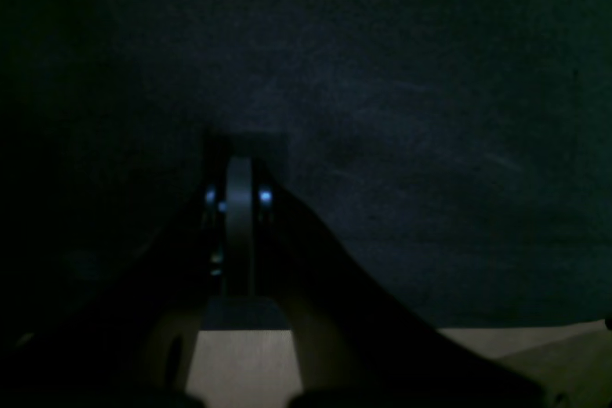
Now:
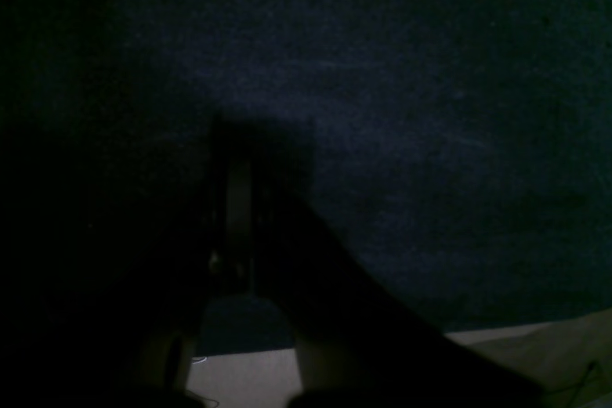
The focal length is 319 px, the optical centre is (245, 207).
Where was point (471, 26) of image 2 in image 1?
[513, 70]
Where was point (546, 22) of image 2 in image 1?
[570, 75]
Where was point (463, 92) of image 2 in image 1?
[499, 122]
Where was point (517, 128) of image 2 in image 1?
[537, 157]
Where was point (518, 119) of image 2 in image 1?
[539, 149]
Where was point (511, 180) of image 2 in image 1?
[526, 199]
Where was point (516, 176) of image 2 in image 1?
[531, 196]
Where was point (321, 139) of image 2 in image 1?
[379, 147]
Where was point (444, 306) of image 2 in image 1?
[456, 303]
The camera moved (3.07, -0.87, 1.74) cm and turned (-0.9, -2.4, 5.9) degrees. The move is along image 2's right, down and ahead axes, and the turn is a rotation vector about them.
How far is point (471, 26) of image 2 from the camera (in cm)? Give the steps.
Same point in image 1: (513, 70)
Lens distortion: small
With the camera's turn undone = (513, 70) rotated by (0.9, 2.4, -5.9) degrees = (522, 30)
Parallax in x = 522 − 471 = 51 px
Pixels from centre = 522 − 245 = 277 px
Depth = (focal length × move right − pixels from centre × move ahead) ÷ parallax = (319 × 3.07 − 277 × 1.74) ÷ 51 = (979.33 − 481.98) ÷ 51 = 497.35 ÷ 51 = 9.8 cm
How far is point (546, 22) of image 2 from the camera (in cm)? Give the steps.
Same point in image 1: (570, 75)
Lens distortion: too large to triangulate
Depth by eye ≈ 9.4 cm
